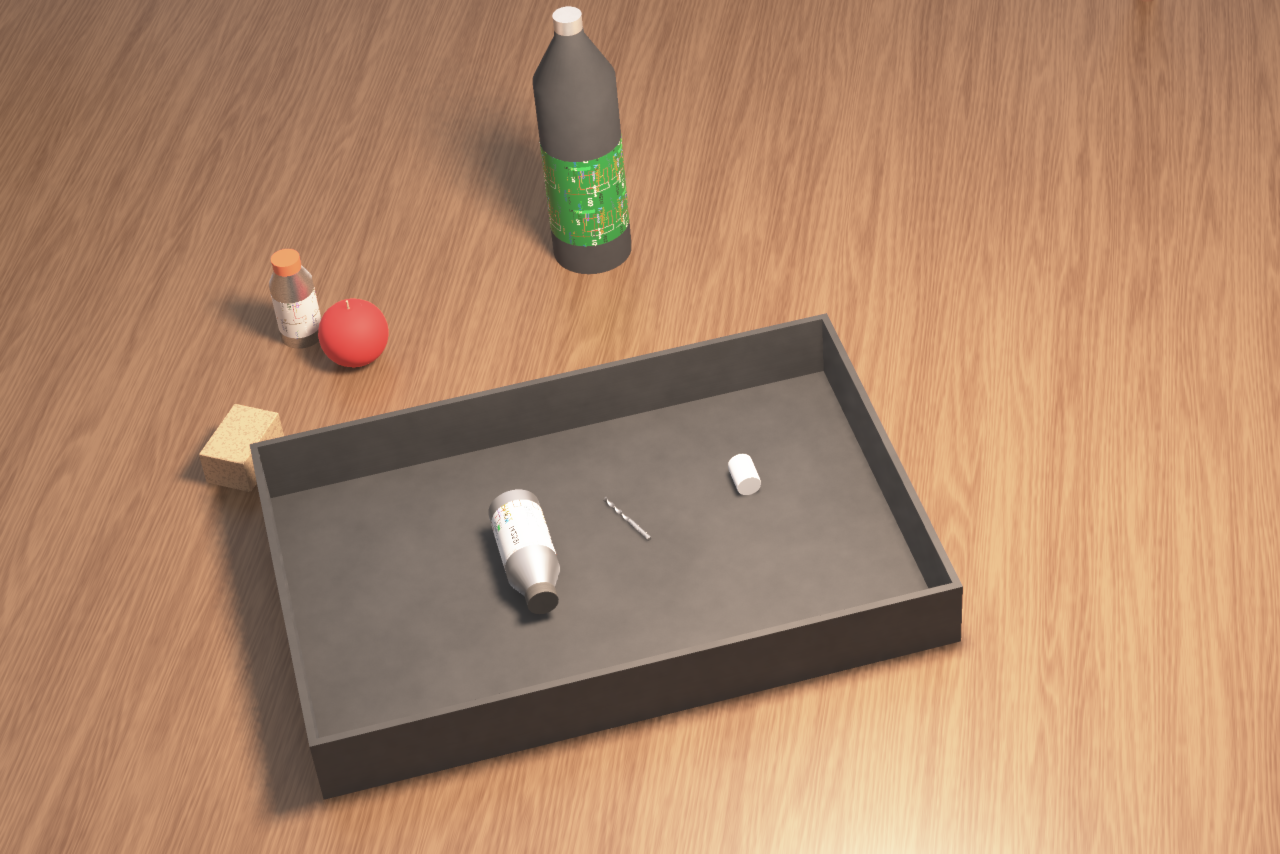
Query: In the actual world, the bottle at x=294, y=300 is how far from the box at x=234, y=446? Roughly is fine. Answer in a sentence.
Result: In the real scene, the bottle at x=294, y=300 and the box at x=234, y=446 are separated by 0.2 m, point to point.
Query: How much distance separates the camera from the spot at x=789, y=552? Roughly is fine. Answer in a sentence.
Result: The distance from the camera to the spot at x=789, y=552 is 2.3 m.
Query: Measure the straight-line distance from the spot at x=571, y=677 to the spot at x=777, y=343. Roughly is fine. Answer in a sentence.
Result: distance from the spot at x=571, y=677 to the spot at x=777, y=343 is roughly 0.5 m
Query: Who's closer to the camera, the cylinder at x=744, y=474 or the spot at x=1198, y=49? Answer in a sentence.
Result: In the depth comparison of the cylinder at x=744, y=474 and the spot at x=1198, y=49, the closer one is the cylinder at x=744, y=474.
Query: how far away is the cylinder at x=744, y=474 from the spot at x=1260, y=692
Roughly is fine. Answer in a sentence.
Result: The actual distance between the spot at x=1260, y=692 and the cylinder at x=744, y=474 is close to 0.5 m.
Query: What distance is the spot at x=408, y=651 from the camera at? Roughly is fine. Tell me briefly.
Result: The depth of the spot at x=408, y=651 is 2.2 m.
